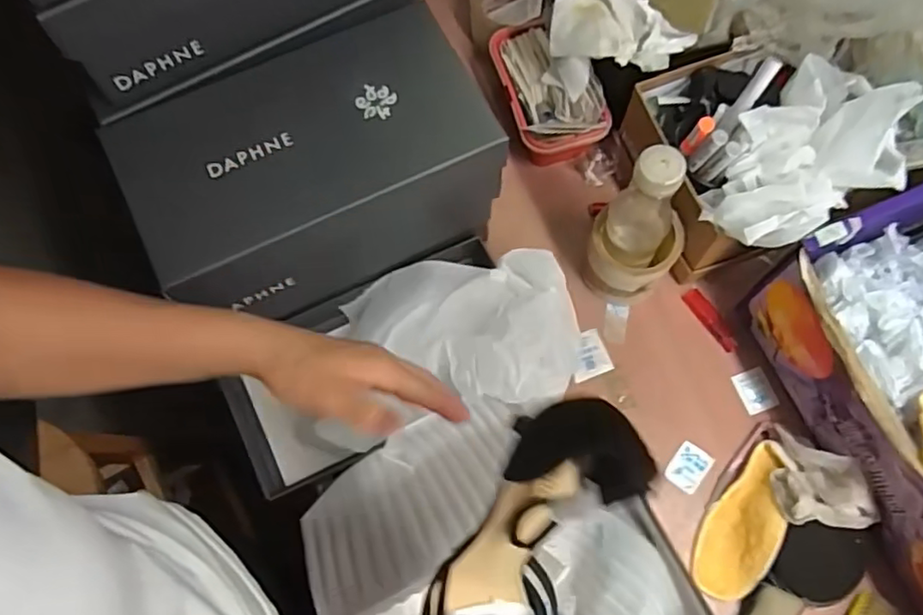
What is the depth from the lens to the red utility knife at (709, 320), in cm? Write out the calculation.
Opposite edges: (688, 290), (736, 350)
Physical size across the view ≈ 8.3 cm
Apparent size = √((736 − 688)² + (350 − 290)²) = 77 px
Focal length ≈ 630 px
Depth = focal length × physical size / apparent size = 630 × 8.3 / 77 = 67.9 cm
